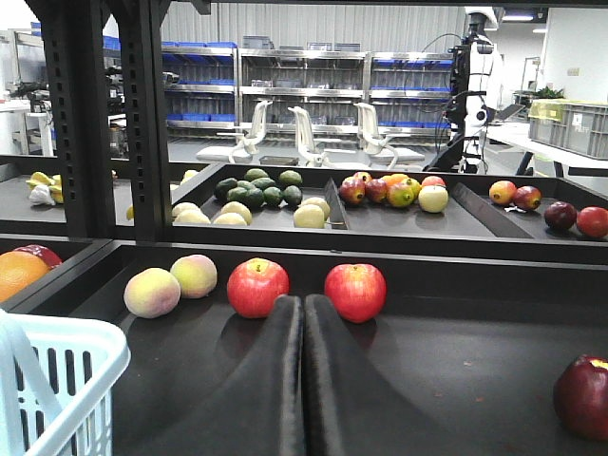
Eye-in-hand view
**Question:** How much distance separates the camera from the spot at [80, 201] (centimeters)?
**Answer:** 88 centimeters

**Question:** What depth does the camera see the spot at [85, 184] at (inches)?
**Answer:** 35 inches

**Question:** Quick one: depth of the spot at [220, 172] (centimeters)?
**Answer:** 154 centimeters

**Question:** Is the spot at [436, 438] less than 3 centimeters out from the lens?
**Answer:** no

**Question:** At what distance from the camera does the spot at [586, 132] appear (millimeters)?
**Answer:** 2026 millimeters

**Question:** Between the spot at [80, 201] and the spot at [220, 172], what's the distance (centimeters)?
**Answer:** 69 centimeters

